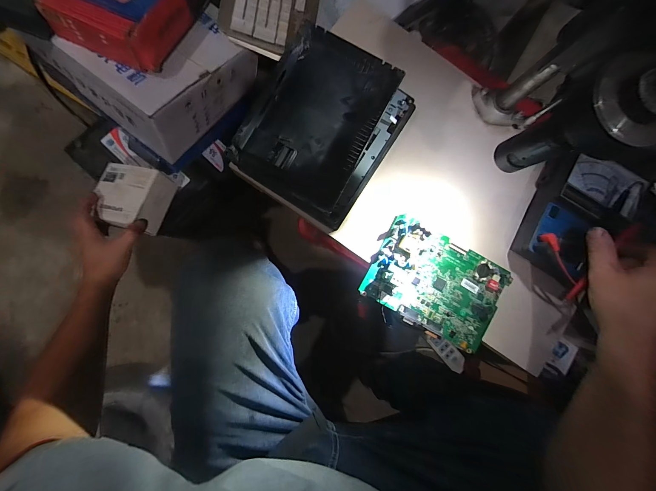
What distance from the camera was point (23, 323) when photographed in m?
0.718

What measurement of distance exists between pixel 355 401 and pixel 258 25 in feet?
2.946

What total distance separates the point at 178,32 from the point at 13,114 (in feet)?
2.227

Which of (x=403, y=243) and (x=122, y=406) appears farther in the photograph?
(x=122, y=406)

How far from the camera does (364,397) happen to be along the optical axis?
0.779 meters

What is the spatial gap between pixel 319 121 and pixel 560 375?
0.889 m

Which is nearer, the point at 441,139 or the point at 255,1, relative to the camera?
the point at 441,139

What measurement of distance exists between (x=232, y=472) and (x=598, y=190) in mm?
569

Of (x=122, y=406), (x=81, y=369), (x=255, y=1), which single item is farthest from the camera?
(x=122, y=406)

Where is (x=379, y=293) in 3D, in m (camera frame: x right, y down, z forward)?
(0.067, 0.063, 0.363)

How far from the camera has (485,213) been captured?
15.69 inches

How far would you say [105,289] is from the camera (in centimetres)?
43.7

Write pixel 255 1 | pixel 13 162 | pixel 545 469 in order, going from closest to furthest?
pixel 545 469 → pixel 255 1 → pixel 13 162

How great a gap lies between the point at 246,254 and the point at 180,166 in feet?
1.308

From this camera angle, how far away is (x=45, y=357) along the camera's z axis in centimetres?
35.8

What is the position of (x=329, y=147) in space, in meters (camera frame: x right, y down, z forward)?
(0.002, -0.119, 0.337)

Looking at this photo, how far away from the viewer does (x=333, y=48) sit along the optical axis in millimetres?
341

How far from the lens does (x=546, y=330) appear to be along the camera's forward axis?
0.384 metres

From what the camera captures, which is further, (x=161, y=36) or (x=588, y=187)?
(x=161, y=36)

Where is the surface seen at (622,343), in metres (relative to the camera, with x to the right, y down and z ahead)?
(0.317, 0.106, 0.301)

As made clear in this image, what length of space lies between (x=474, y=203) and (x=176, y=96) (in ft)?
1.564

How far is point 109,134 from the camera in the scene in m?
0.585

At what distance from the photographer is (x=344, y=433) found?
17.38 inches
